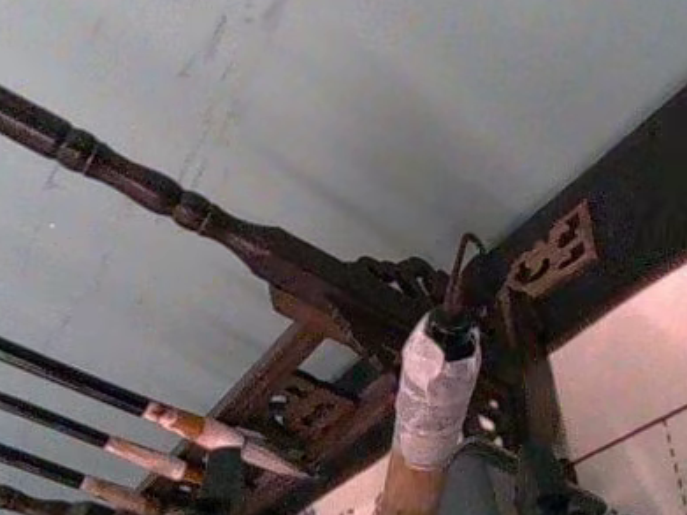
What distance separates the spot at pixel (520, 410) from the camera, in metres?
0.263 m or so.

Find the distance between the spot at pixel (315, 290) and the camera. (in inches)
9.5 in, roughly.

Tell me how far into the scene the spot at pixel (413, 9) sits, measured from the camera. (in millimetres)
Estimated at 293 mm.

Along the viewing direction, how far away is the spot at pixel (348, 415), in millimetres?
Estimated at 299 mm.

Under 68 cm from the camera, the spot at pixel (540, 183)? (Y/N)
Y

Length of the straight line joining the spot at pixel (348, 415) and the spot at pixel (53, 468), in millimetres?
Straight line: 150 mm.

